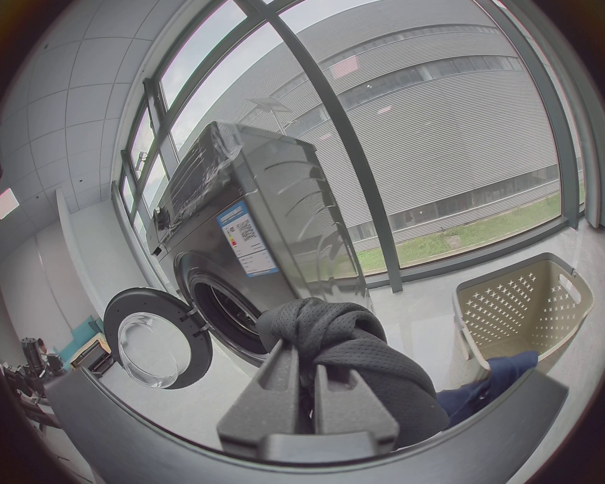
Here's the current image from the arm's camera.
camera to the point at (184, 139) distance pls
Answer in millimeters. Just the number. 1201
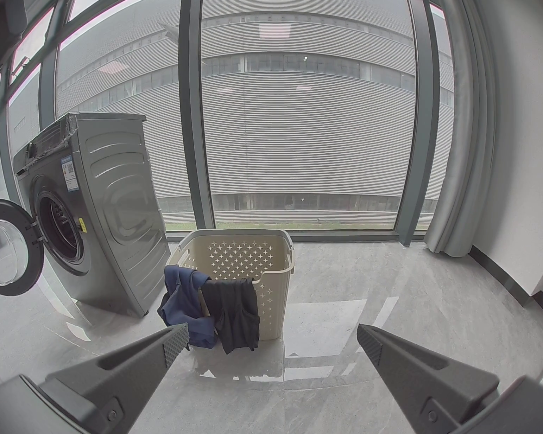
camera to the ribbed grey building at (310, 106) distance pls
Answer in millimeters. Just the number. 1020
